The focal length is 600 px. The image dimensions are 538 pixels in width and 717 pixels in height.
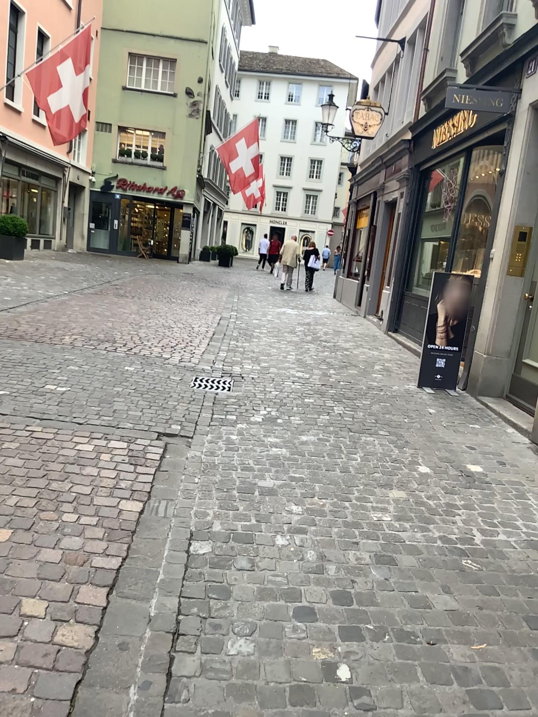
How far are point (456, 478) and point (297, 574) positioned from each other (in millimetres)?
1637

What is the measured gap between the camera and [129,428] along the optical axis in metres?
3.98

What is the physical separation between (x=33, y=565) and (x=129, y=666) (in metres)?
0.66

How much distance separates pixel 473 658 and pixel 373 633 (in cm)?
35

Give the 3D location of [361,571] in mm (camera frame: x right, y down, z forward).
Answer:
(402, 949, 2561)

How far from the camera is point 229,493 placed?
321 centimetres

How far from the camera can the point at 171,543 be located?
2.62 meters

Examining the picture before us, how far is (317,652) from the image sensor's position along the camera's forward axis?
2014mm

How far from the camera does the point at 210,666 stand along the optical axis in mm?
1898

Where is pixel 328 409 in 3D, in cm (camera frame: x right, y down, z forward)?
(49, 48, 492)

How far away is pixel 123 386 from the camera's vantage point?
192 inches

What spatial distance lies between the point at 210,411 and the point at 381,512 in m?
1.81

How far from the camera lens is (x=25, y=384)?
14.8ft

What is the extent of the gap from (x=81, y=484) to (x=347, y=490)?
4.79 feet

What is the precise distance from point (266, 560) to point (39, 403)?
231cm

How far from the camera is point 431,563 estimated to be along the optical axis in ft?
8.83

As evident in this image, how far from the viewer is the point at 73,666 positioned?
1814 mm

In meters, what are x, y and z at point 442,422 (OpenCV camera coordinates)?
(1.41, 0.59, 4.82)
